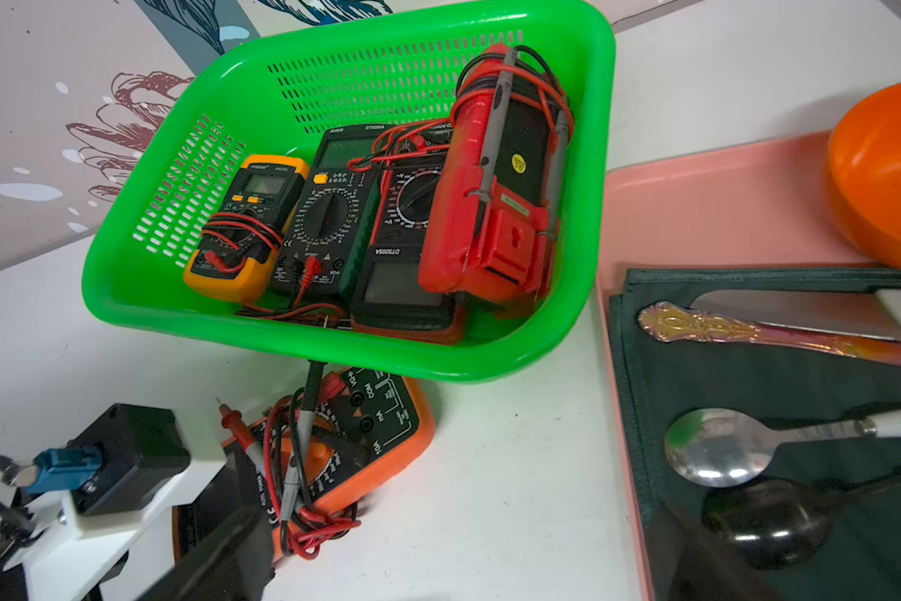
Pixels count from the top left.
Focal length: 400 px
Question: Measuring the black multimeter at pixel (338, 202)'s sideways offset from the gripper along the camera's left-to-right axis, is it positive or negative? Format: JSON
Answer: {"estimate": "negative"}

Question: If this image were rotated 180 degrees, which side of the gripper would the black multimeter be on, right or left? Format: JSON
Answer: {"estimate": "right"}

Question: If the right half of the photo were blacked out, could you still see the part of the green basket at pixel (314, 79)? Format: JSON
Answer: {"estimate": "yes"}

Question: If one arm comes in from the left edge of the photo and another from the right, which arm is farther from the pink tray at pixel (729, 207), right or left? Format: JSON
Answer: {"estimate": "left"}

